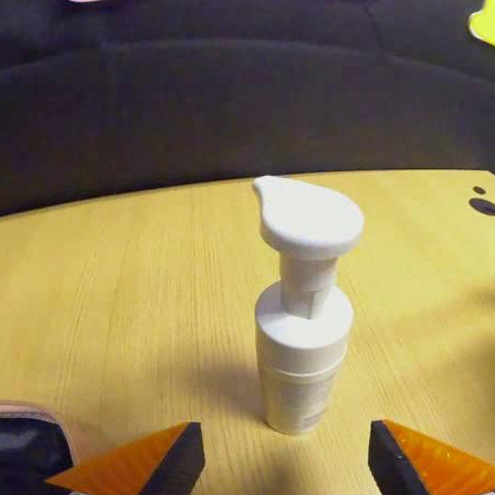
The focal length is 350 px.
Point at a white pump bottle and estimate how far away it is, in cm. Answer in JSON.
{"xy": [312, 215], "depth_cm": 11.6}
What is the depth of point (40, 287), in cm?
31.6
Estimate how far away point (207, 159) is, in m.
0.447
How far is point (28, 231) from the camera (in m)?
0.385
